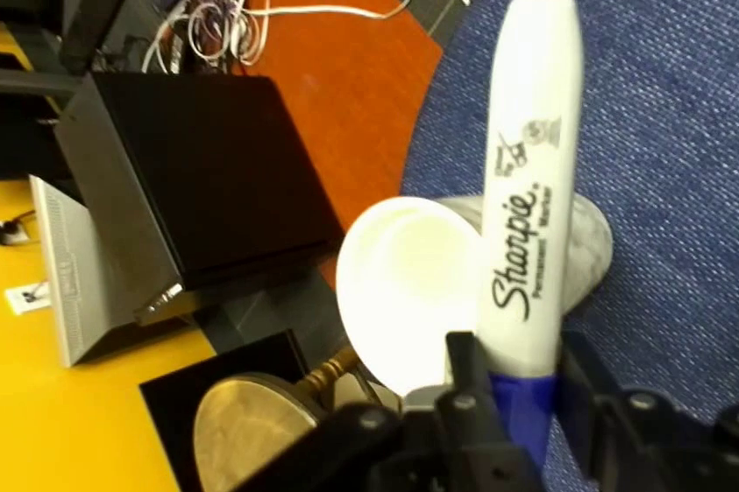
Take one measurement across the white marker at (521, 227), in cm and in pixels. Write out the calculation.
True size: about 2.0 cm
Endpoints: (483, 224), (569, 231)
Size in pixels = sqrt((569 - 483)^2 + (231 - 224)^2) = 86 px
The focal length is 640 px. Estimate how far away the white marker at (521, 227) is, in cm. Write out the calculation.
Distance from the camera = focal length * true size / size in pixels = 640 * 2.0 / 86 = 14.9 cm
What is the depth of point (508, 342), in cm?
15.9
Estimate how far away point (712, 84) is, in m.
0.312
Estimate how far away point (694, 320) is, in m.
0.345
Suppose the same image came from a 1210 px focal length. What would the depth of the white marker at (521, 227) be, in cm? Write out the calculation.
Distance from the camera = focal length * true size / size in pixels = 1210 * 2.0 / 86 = 28.1 cm
